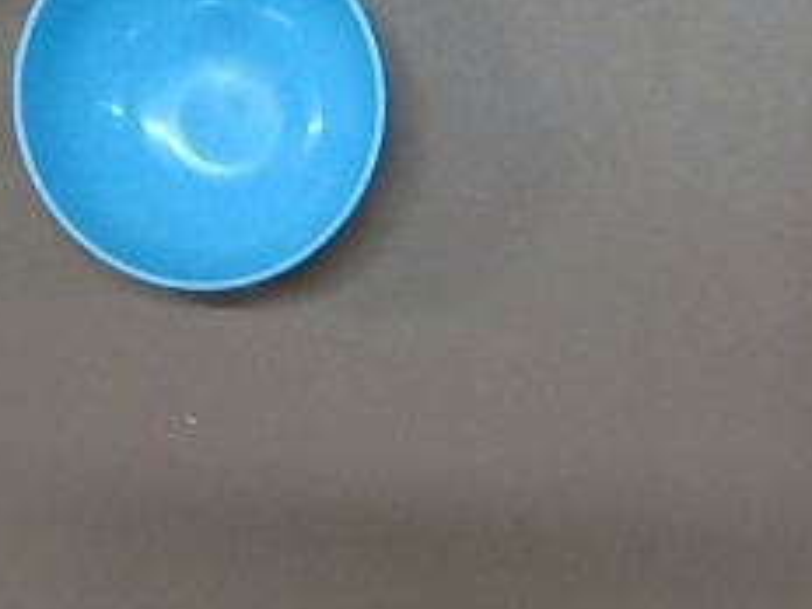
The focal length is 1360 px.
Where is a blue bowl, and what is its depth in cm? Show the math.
Position in the image: (201, 99)
Endpoints: (12, 99), (386, 99)
Size in the image = 386 − 12 = 374 px
Actual size ≈ 13.7 cm
Depth = focal length × actual size ÷ size in the image = 1360 × 13.7 ÷ 374 = 49.8 cm
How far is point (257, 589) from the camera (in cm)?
56.6
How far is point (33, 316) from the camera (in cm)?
55.2
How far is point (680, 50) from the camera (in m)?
0.526
